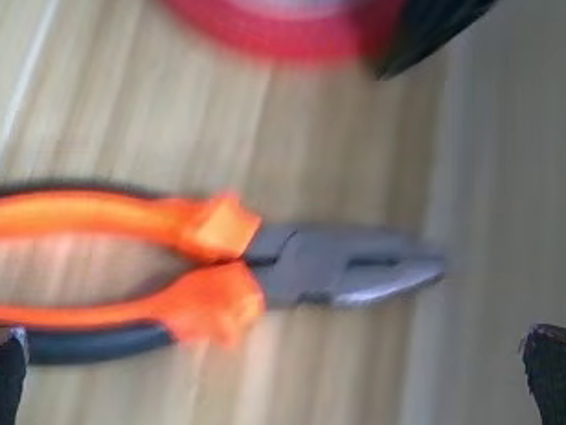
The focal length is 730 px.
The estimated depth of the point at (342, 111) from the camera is 0.23 metres.
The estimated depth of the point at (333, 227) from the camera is 0.20 metres.
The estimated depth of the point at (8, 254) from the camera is 0.20 metres.
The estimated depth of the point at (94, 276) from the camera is 0.20 metres.
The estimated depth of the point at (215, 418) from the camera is 0.18 metres.
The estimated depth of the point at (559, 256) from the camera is 0.21 metres.
